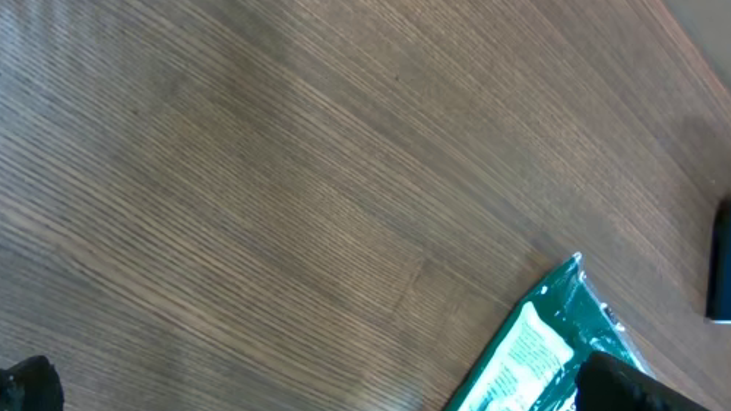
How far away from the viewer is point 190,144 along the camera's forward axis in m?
0.220

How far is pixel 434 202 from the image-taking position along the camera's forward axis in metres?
0.285

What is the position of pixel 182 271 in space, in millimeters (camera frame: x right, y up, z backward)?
(-87, -31, -218)

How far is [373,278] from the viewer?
0.871 feet

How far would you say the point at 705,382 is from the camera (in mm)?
416

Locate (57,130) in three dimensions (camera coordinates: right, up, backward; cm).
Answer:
(-13.2, 3.2, -19.4)

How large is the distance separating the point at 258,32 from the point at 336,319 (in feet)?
0.506

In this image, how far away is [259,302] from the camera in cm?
23.5

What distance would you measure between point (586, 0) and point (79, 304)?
36.8 centimetres

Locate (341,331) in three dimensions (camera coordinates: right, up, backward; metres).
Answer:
(-0.013, -0.068, -0.257)

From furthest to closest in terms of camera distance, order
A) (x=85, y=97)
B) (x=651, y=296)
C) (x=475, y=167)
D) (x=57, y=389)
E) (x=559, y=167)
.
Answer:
(x=651, y=296), (x=559, y=167), (x=475, y=167), (x=85, y=97), (x=57, y=389)

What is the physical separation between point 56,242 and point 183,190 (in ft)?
0.189

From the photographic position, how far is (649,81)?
37.8 centimetres

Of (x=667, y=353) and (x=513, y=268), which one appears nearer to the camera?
(x=513, y=268)

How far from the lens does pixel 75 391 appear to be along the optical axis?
0.643 ft

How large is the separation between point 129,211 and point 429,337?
179mm

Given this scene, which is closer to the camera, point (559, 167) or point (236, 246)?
point (236, 246)

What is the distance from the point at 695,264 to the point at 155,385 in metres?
0.418

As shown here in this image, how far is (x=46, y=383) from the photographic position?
0.273 ft

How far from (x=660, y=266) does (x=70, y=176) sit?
409 millimetres

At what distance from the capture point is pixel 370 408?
26.6 centimetres

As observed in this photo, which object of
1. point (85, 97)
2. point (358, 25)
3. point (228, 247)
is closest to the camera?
point (85, 97)

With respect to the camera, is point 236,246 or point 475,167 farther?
point 475,167
